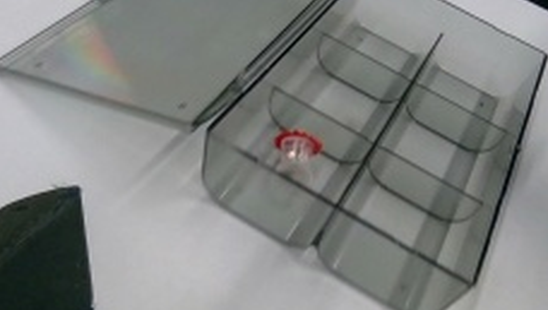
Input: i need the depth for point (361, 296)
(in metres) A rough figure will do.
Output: About 0.23 metres
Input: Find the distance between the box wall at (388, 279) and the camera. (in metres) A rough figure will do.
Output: About 0.22 metres
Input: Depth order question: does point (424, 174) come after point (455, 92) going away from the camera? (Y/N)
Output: N
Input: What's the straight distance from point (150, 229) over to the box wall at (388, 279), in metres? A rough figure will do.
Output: About 0.11 metres
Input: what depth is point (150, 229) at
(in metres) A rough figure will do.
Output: About 0.23 metres
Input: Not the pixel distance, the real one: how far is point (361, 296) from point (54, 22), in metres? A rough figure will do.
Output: About 0.22 metres
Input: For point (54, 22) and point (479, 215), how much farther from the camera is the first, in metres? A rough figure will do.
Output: About 0.06 metres
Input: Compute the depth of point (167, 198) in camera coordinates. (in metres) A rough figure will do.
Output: About 0.24 metres
